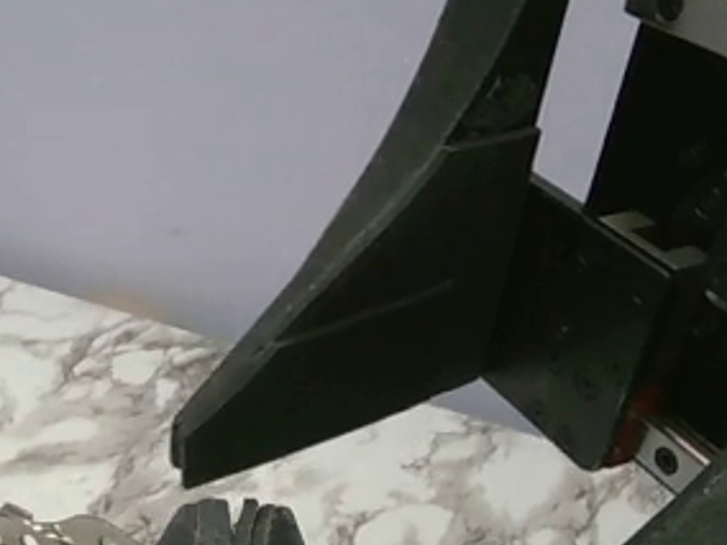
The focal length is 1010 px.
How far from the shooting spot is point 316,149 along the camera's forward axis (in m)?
0.779

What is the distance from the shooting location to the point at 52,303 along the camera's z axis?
2.837 ft

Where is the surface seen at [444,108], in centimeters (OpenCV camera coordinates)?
(1.4, -2.9, 18.8)

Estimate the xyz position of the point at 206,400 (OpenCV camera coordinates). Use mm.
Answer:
(-30, 24, 188)

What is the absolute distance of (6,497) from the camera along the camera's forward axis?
61.9 centimetres

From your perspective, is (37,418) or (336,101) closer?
(37,418)

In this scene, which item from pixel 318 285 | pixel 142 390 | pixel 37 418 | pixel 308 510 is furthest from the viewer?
pixel 142 390

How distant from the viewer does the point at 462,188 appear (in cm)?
19.4

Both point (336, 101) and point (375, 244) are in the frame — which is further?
point (336, 101)

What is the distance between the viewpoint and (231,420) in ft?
0.620

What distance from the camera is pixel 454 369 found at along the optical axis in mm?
222

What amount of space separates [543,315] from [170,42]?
0.638 meters

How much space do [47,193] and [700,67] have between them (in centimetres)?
77.8

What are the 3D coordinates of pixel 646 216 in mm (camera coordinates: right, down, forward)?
(54, -10, 200)

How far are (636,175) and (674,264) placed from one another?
0.025m

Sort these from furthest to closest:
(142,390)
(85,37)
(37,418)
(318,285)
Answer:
(85,37) > (142,390) > (37,418) > (318,285)

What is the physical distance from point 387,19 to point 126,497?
14.69 inches

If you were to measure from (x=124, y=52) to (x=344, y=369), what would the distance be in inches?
26.18

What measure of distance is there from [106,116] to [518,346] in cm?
68.0

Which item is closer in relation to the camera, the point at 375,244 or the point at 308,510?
the point at 375,244

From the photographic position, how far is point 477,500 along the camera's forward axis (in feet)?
2.219

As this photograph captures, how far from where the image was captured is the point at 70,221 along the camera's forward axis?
2.916 feet

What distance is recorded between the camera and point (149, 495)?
2.098 feet
